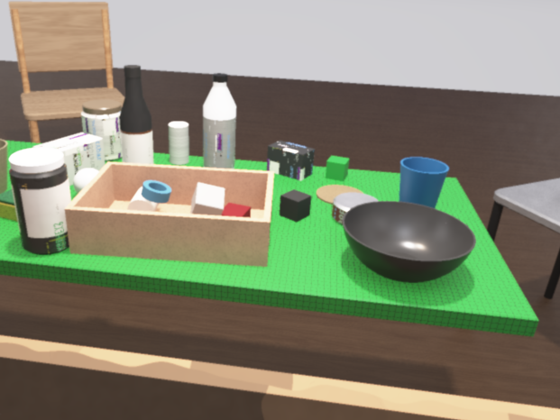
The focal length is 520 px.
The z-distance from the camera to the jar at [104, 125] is one hundred nine centimetres.
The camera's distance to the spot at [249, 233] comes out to seventy-five centimetres.
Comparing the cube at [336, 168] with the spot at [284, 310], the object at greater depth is the spot at [284, 310].
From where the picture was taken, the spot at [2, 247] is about seventy-seven centimetres away.
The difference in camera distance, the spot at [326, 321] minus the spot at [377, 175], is fifty-four centimetres.
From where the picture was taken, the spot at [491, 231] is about one hundred fifty-eight centimetres away.
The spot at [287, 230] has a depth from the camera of eighty-eight centimetres.
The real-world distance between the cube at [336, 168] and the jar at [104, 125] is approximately fifty centimetres.
